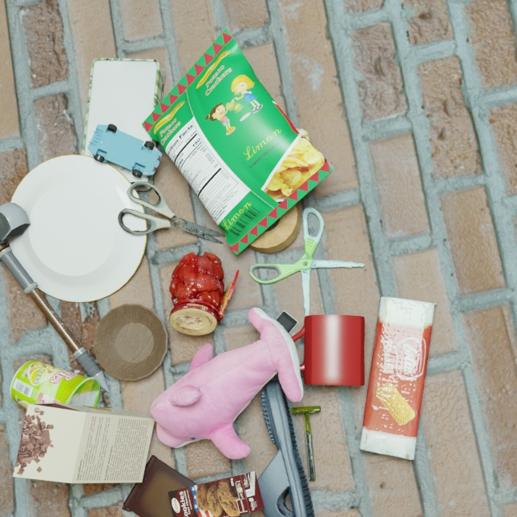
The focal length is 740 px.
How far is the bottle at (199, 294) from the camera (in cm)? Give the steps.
Edges: (204, 252), (204, 336)
Physical span ≈ 12.3 cm
Span in pixels = 336 - 252 = 84 px
Depth = focal length × physical span / span in pixels = 740 × 12.3 / 84 = 108.4 cm
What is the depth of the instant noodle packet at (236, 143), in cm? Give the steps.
Edges: (182, 77), (285, 213)
Physical span ≈ 24.4 cm
Span in pixels = √((285 - 182)² + (213 - 77)²) = 171 px
Depth = focal length × physical span / span in pixels = 740 × 24.4 / 171 = 105.6 cm
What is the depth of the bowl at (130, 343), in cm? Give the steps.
Edges: (129, 304), (130, 381)
Physical span ≈ 11.8 cm
Span in pixels = √((130 - 129)² + (381 - 304)²) = 77 px
Depth = focal length × physical span / span in pixels = 740 × 11.8 / 77 = 113.4 cm
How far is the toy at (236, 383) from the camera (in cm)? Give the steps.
Edges: (280, 324), (166, 445)
Physical span ≈ 23.1 cm
Span in pixels = √((280 - 166)² + (445 - 324)²) = 166 px
Depth = focal length × physical span / span in pixels = 740 × 23.1 / 166 = 103.0 cm
